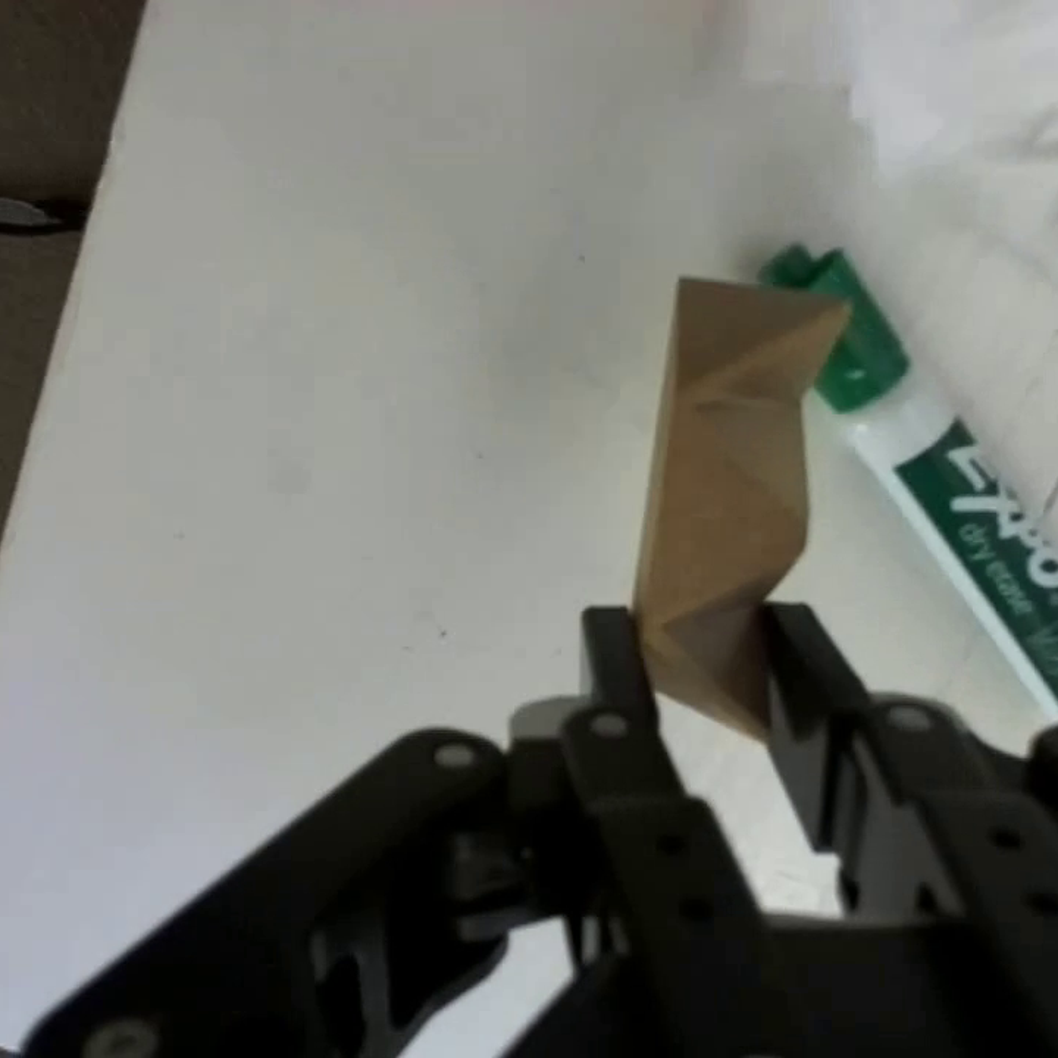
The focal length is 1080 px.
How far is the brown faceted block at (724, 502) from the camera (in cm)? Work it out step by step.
Real span ~ 6.2 cm
Edge pixels: (687, 706), (765, 288)
Apparent span = sqrt((765 - 687)**2 + (706 - 288)**2) = 425 px
Depth = focal length * real span / apparent span = 1080 * 6.2 / 425 = 15.8 cm
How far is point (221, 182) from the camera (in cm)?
18.8
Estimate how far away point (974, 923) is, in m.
0.09
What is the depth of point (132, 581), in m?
0.21
